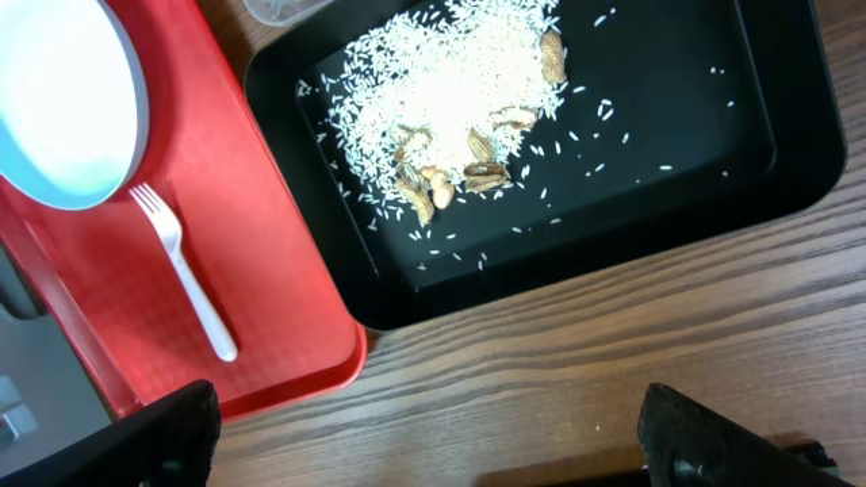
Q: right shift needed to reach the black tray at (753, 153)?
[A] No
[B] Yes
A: B
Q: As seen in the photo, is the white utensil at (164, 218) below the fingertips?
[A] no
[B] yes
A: A
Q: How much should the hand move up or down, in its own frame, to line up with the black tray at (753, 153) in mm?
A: up: 18 millimeters
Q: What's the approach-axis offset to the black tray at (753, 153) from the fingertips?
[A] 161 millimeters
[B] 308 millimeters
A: A
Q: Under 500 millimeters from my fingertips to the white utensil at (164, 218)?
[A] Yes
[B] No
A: A
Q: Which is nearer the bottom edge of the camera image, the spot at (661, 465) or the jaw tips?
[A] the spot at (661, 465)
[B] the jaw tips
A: A
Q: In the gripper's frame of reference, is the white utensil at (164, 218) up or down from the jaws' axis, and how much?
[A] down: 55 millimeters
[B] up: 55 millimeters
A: A
